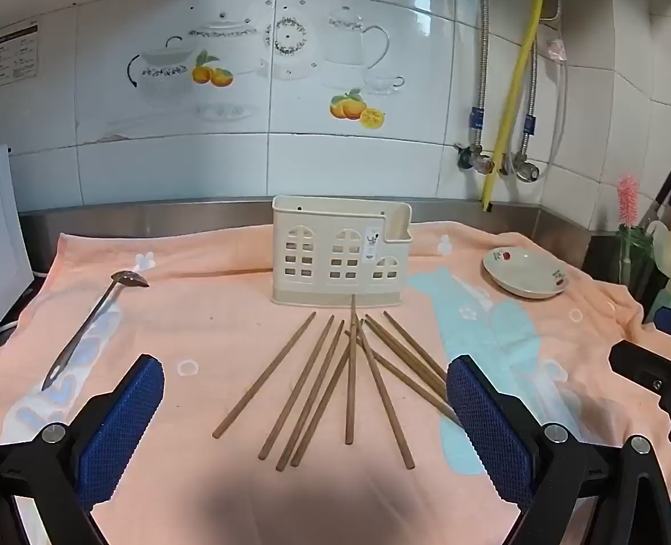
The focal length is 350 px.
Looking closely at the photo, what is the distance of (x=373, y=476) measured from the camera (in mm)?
272

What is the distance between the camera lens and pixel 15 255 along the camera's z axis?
14.82 inches

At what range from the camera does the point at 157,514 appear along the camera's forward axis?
8.00 inches

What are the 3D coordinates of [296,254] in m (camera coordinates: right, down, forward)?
(-0.051, -0.024, 0.465)

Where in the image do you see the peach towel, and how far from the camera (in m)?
(216, 325), 0.436 m

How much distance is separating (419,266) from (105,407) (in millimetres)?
618

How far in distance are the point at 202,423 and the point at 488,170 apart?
0.60 metres

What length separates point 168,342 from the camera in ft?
1.27

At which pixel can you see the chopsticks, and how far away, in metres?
(351, 382), 0.373 metres

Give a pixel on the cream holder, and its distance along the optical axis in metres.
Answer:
(342,250), 0.466 metres

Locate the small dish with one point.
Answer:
[524,271]

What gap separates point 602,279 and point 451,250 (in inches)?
14.91

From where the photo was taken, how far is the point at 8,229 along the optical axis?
13.93 inches

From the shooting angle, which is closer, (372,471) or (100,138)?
(372,471)

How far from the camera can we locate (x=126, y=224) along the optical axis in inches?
19.73

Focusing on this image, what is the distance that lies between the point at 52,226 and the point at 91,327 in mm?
246

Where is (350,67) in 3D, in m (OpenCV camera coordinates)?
(0.030, -0.335, 0.508)

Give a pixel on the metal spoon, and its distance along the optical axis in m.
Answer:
(70, 348), 0.330 m

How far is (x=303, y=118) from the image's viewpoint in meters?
0.53

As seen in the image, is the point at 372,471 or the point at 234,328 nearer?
the point at 372,471

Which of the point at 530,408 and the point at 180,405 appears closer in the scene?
the point at 180,405

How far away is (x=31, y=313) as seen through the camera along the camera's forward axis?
1.145ft
